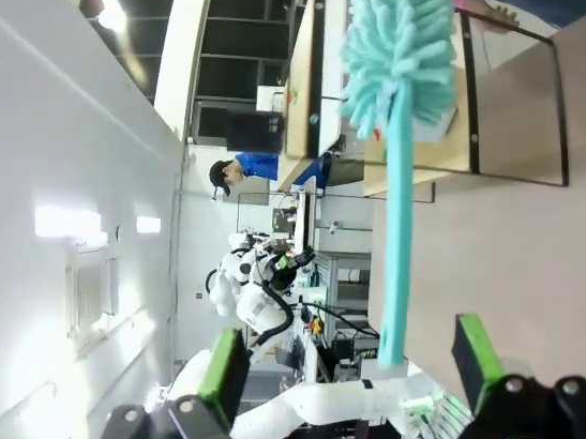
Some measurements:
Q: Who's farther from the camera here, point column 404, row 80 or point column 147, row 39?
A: Point column 147, row 39
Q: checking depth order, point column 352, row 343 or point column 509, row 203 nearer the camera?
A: Point column 509, row 203
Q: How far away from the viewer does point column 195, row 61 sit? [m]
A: ~5.83 meters
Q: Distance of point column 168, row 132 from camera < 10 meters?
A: Yes
